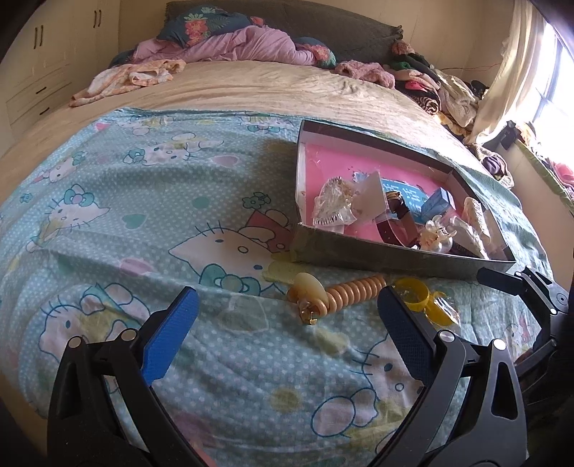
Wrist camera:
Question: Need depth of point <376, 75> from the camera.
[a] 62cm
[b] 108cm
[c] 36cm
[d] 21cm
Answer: b

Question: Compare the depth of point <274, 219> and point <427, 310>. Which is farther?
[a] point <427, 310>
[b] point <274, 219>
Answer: b

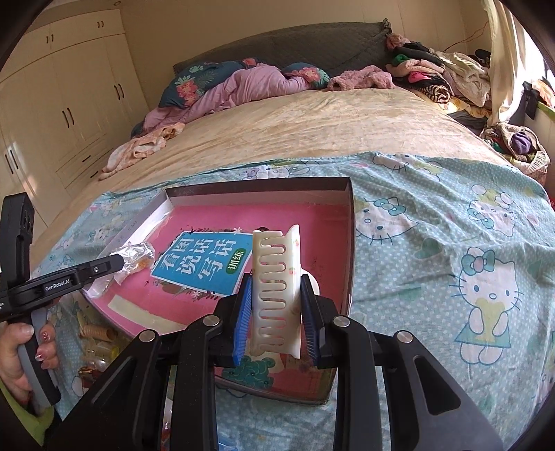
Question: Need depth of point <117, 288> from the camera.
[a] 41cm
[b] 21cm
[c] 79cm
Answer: b

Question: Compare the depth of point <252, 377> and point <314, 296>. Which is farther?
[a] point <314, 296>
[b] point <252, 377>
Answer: b

